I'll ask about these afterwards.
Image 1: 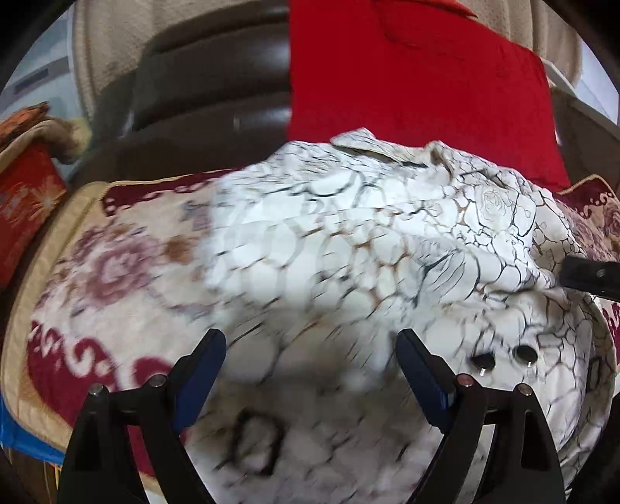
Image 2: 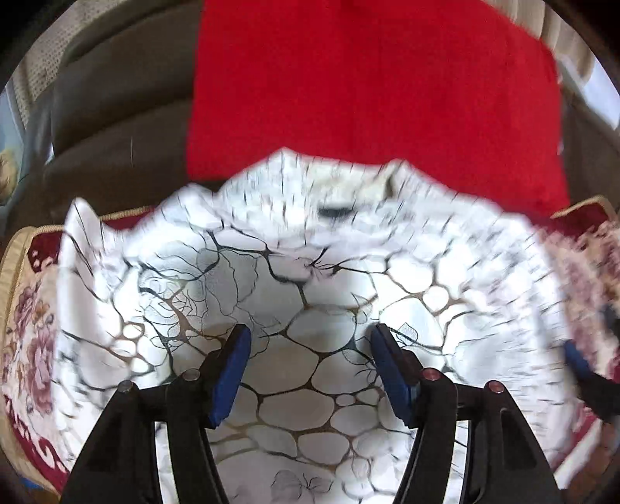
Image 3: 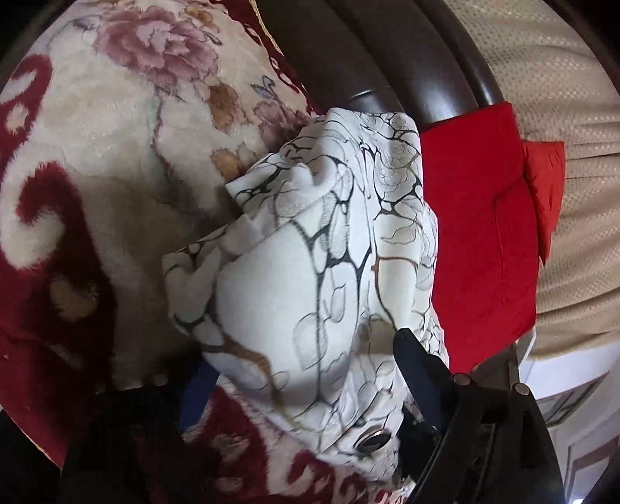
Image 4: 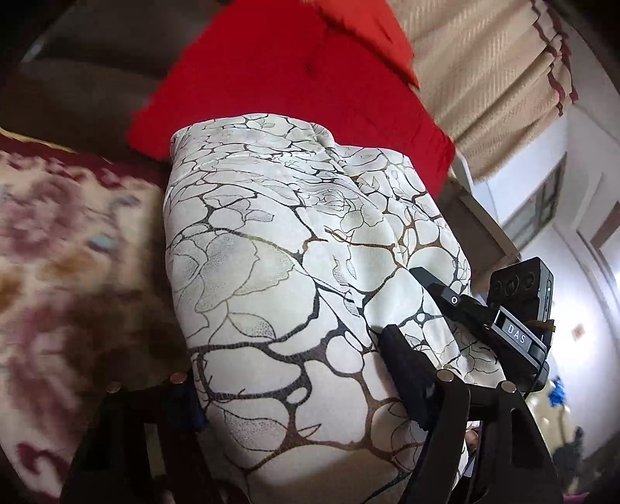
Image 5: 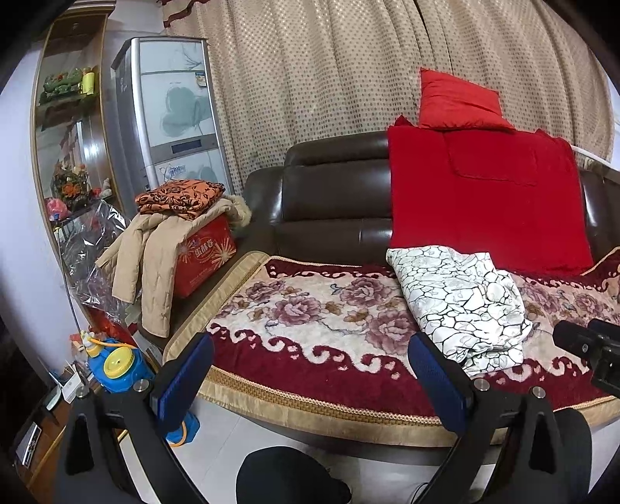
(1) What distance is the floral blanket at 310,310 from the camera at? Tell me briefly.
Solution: I'd estimate 23.8 inches.
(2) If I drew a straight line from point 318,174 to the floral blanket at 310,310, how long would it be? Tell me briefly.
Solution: approx 23.4 inches
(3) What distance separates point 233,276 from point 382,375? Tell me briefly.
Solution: Somewhere around 23.2 inches.
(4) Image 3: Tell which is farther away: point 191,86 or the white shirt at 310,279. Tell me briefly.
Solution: Point 191,86 lies farther out.
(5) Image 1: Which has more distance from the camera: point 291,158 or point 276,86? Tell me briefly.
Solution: Looks like point 276,86.
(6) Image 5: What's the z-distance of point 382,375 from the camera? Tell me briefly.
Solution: Roughly 15.3 inches.
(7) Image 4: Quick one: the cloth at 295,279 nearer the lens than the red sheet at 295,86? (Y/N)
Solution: Y.
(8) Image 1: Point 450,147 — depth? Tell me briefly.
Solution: Point 450,147 sits about 15.9 inches away.
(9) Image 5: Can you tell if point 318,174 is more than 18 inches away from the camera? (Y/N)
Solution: Y.
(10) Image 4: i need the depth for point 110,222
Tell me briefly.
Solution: Somewhere near 7.2 inches.
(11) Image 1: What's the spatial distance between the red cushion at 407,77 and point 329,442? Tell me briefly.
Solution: Looks like 24.2 inches.
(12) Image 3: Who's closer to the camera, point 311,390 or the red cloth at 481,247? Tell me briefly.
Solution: Point 311,390 is the nearer one.
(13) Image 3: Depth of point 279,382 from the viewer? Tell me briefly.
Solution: About 3.7 inches.
